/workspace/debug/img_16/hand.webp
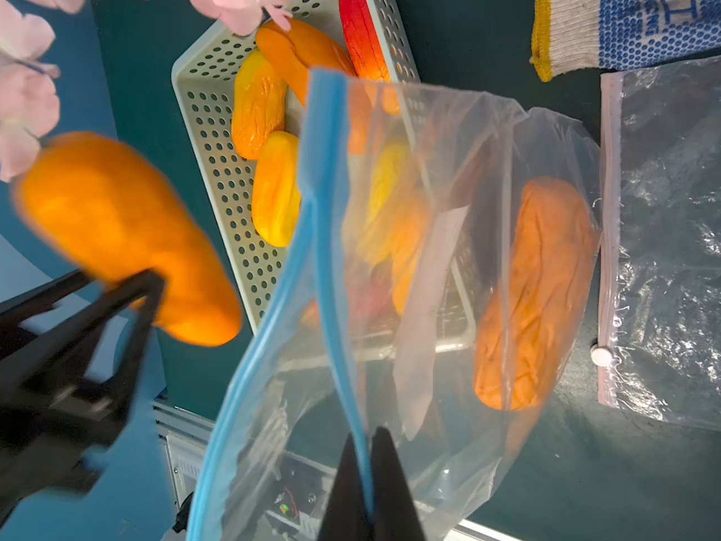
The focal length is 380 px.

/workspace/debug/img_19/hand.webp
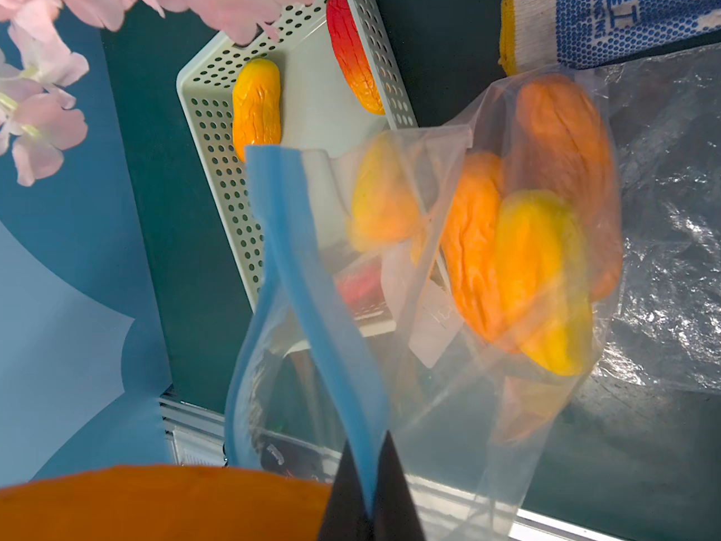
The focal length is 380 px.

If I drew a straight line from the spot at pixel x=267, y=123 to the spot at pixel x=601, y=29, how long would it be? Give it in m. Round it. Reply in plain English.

Estimated: 0.34 metres.

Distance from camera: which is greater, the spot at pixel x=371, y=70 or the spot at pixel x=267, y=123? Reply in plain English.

Looks like the spot at pixel x=267, y=123.

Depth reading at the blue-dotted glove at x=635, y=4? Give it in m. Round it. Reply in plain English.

Roughly 0.27 metres.

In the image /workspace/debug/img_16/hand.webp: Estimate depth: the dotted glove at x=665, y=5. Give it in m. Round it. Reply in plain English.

Roughly 0.24 metres.

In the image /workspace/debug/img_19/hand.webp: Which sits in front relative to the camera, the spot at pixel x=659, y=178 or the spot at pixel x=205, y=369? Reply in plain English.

The spot at pixel x=659, y=178, I think.

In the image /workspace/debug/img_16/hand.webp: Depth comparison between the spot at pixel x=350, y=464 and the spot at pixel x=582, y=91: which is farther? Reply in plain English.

The spot at pixel x=582, y=91 is further.

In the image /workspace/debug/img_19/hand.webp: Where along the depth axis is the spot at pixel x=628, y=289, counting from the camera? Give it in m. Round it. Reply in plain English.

Its depth is about 0.33 metres.

